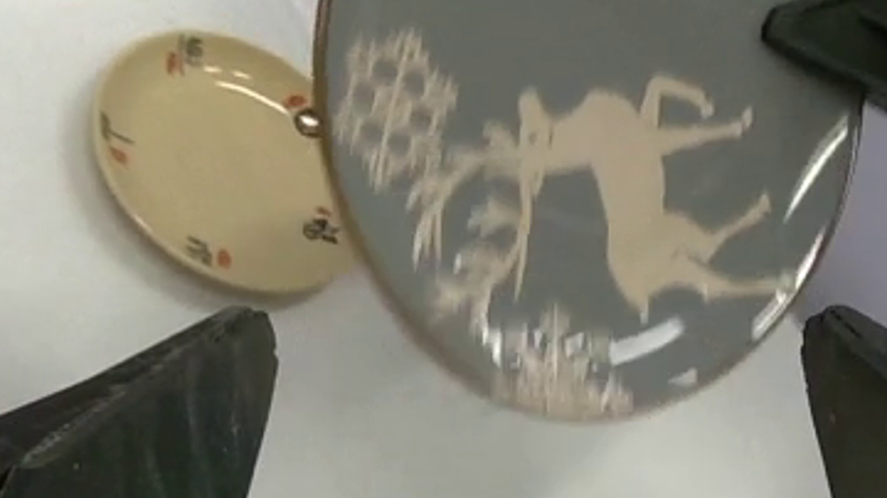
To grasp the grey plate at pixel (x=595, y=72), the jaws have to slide right.
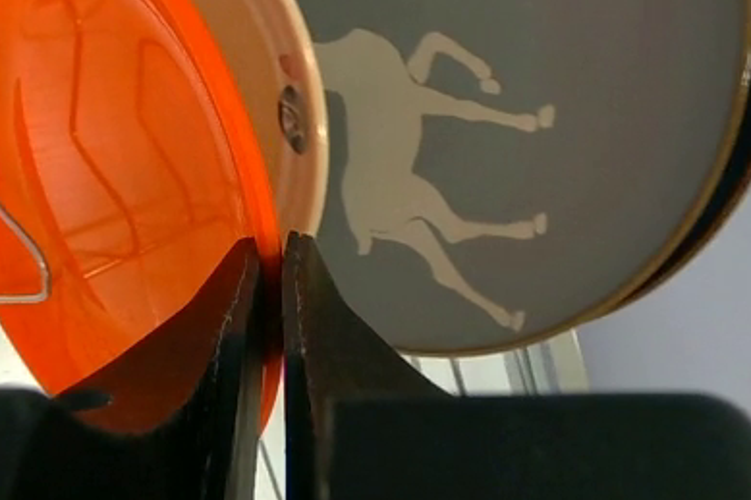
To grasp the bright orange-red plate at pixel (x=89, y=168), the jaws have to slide left.
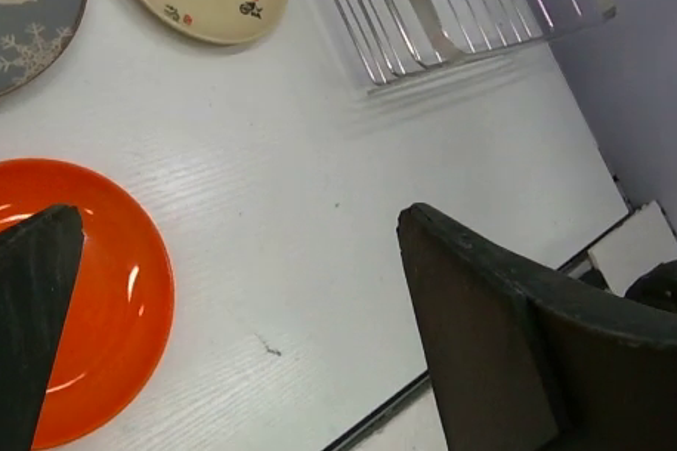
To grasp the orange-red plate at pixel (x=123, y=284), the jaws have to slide left.
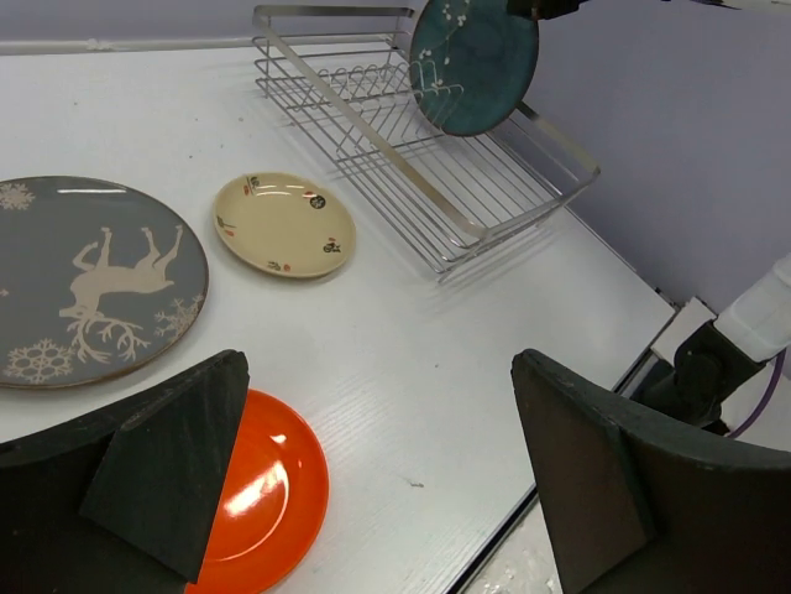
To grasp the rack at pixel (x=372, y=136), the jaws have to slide left.
